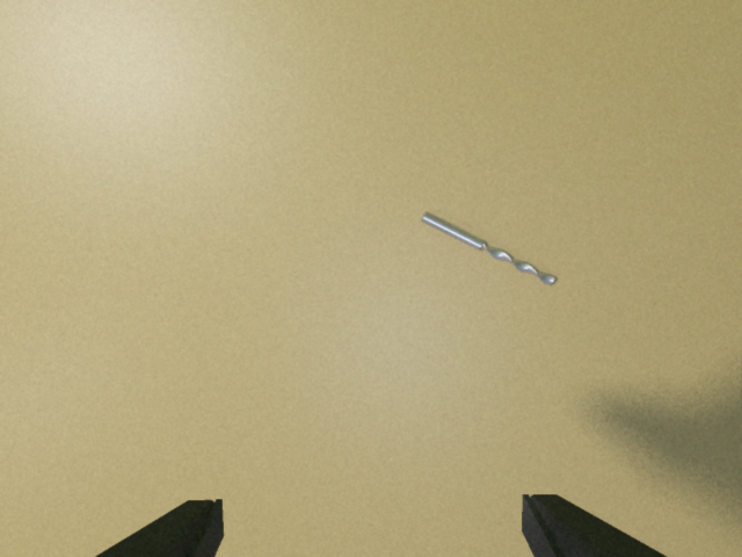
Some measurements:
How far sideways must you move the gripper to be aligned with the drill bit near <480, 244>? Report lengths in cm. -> 5.3 centimetres to the right
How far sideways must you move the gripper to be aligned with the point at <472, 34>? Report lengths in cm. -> 4.7 centimetres to the right
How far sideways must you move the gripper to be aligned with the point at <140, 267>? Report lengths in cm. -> 11.6 centimetres to the left
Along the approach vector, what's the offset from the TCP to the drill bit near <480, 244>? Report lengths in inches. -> 7.1 inches
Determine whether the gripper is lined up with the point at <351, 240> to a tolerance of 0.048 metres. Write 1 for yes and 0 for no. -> 1
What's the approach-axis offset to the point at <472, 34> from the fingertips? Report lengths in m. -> 0.178 metres
